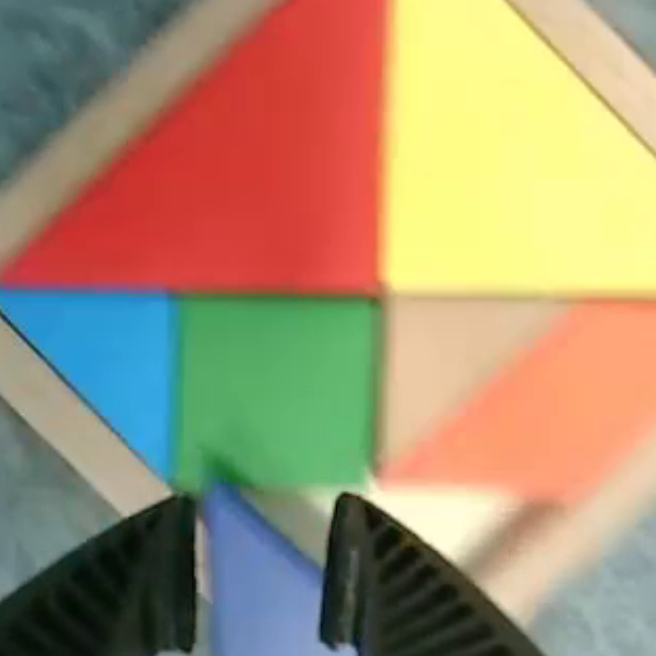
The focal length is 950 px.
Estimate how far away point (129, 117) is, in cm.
16.9
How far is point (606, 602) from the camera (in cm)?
18.0
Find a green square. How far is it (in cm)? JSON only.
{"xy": [275, 370], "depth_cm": 17.1}
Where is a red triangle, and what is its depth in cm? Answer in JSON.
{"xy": [245, 190], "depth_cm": 16.8}
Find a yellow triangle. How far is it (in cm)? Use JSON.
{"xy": [522, 190], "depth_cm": 17.0}
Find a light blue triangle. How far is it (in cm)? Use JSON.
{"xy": [106, 338], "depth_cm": 17.2}
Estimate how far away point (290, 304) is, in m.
0.171
